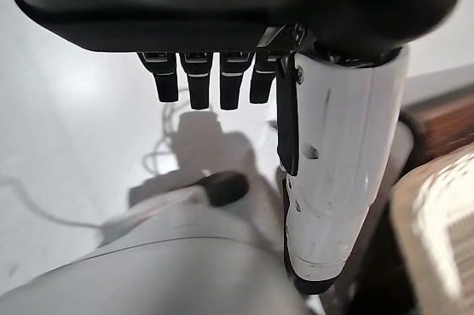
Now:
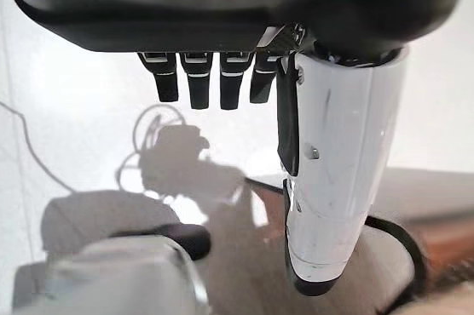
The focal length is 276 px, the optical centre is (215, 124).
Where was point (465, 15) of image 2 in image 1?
out of view
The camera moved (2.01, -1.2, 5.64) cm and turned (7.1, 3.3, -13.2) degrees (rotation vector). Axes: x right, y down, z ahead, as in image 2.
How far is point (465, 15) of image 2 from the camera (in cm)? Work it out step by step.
In image 1: out of view, so can't triangulate
Depth ≈ 74.2 cm
